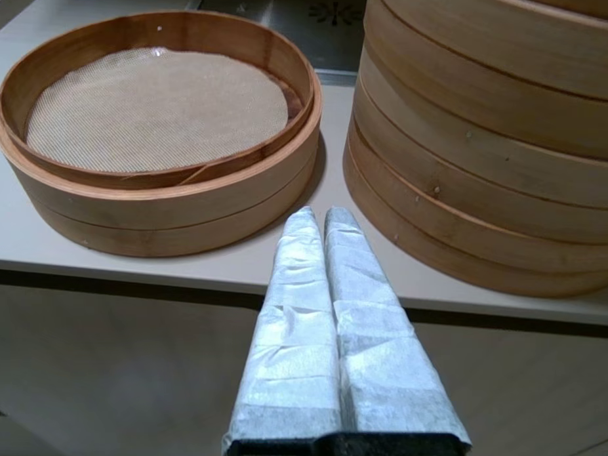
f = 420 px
### What's farther from the viewpoint: point (265, 41) or the low steamer at (158, 214)?
In this photo, of point (265, 41) and the low steamer at (158, 214), the more distant one is point (265, 41).

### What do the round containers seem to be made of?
They seem to be made of bamboo or thin wood.

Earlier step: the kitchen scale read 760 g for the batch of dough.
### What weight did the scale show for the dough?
The scale showed 760 g.

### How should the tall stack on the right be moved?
Keep it upright and support its base.

### How far away from the viewer does point (445, 78) sit?
Measured from the camera, point (445, 78) is 23.3 centimeters away.

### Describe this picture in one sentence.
Two gripper fingers wrapped in pale tape point toward a pale counter holding a low round steamer basket with a mesh liner on the left and a taller stack of round baskets on the right.

### How far is point (416, 312) located from the low steamer at (158, 214)?
The Euclidean distance from point (416, 312) to the low steamer at (158, 214) measures 20.6 centimeters.

